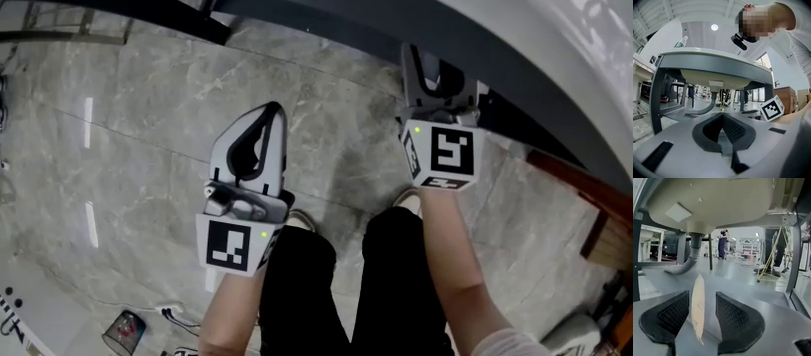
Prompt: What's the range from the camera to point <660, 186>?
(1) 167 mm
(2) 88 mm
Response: 2

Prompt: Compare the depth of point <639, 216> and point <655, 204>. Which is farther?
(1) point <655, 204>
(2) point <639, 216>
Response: 2

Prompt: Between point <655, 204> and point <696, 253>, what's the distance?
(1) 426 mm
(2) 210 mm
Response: 2

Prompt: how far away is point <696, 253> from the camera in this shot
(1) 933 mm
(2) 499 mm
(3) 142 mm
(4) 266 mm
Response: 4

